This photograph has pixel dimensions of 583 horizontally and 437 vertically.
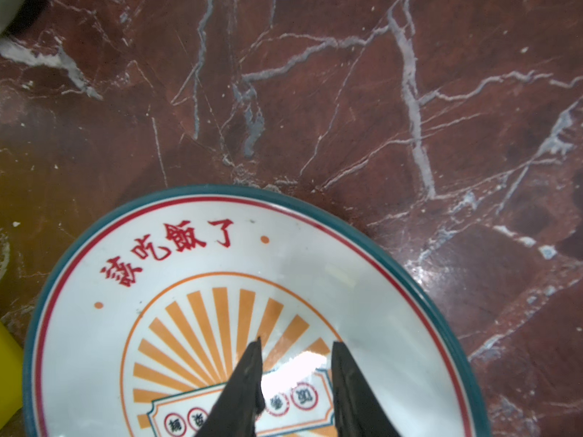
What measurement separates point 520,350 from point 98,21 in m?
0.272

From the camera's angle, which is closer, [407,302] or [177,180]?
[407,302]

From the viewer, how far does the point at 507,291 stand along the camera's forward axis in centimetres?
11.5

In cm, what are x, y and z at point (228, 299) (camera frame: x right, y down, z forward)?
(-2.9, 3.5, 11.5)

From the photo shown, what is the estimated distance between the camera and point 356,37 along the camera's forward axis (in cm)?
11.5

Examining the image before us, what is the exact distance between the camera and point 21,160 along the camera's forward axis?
0.156 m

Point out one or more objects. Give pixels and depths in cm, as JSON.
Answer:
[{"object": "orange sunburst plate", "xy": [216, 265], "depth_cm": 11.2}]

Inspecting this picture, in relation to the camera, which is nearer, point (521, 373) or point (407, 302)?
point (407, 302)

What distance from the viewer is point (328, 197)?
125 mm

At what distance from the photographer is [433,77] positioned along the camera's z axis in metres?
0.111

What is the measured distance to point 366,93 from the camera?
117 millimetres

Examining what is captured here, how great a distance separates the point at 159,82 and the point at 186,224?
0.276 feet

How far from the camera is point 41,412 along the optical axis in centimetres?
12.2

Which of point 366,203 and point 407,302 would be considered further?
point 366,203

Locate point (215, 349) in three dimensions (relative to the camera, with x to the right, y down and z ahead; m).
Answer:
(-0.037, 0.060, 0.121)

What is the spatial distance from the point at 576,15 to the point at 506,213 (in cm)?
8.0

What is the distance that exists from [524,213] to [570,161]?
0.027 m

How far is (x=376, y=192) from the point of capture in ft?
0.396
